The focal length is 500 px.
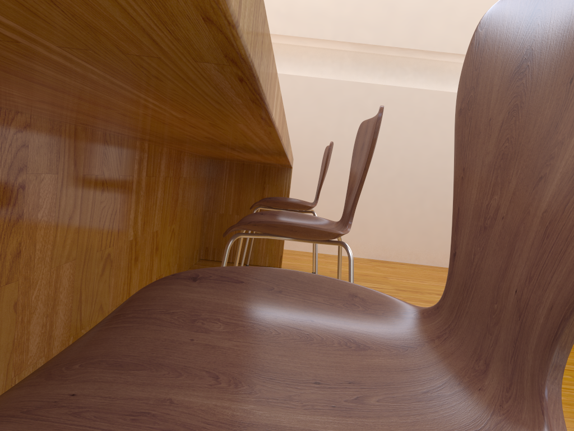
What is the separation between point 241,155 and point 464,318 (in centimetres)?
143

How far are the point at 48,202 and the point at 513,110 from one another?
881 millimetres

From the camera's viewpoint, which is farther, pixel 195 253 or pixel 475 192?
pixel 195 253

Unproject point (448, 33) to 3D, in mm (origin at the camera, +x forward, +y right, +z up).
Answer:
(3381, 1096, 1233)

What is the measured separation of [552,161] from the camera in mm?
312

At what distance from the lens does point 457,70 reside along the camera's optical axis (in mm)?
3611

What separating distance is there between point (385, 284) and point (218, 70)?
2408mm

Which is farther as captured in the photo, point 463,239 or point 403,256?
point 403,256

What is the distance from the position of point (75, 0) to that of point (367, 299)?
385mm

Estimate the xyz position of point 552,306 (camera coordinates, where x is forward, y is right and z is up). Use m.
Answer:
(0.26, 0.14, -0.05)

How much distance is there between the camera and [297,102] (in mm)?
3435

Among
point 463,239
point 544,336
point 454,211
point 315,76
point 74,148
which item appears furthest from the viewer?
point 315,76

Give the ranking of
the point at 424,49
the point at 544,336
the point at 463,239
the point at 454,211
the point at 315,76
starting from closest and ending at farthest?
the point at 544,336 < the point at 463,239 < the point at 454,211 < the point at 424,49 < the point at 315,76

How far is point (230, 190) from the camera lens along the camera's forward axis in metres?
2.72

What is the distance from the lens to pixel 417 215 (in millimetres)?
3474

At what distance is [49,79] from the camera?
17.1 inches

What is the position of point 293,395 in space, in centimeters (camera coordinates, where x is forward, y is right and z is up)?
(31, 0, -11)

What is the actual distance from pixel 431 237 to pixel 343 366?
3260 millimetres

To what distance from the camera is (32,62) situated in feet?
1.17

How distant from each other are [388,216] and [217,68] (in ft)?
10.7

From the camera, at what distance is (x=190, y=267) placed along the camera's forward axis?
250 centimetres

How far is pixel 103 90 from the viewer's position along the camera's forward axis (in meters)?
0.46

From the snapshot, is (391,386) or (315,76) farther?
(315,76)
